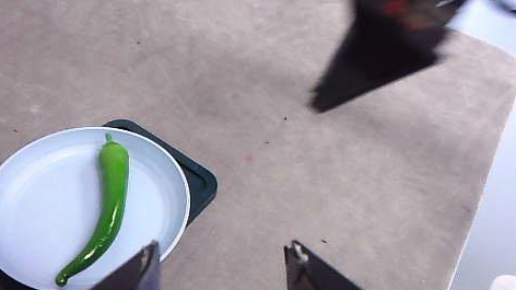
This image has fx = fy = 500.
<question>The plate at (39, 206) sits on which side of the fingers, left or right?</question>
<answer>left</answer>
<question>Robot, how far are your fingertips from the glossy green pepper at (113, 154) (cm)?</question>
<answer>42.7 centimetres</answer>
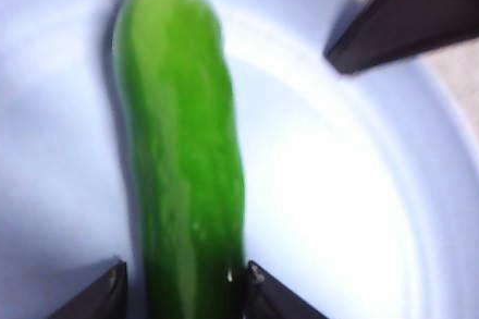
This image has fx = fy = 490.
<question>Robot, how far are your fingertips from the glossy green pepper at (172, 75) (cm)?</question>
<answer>5.4 centimetres</answer>
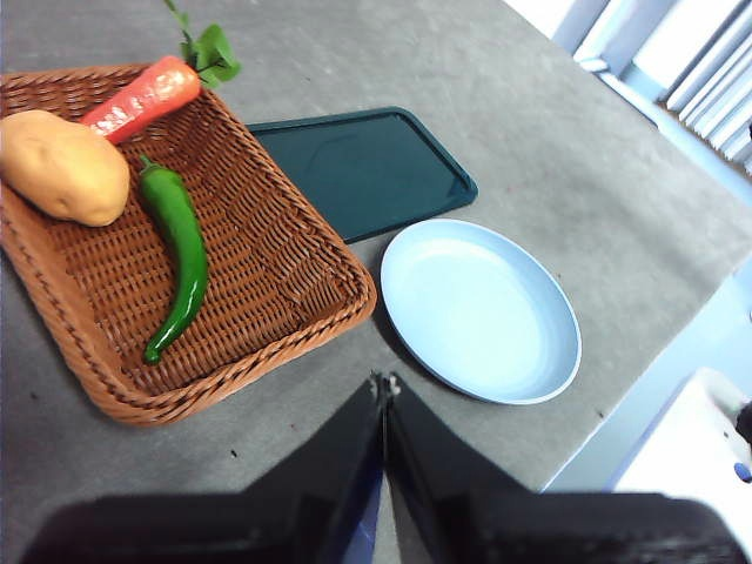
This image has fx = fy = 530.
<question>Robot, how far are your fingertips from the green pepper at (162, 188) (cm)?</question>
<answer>32.8 centimetres</answer>
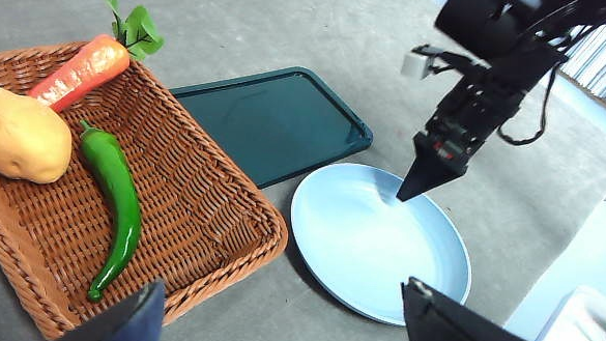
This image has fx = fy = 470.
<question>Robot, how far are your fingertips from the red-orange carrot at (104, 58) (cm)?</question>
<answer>38.4 centimetres</answer>
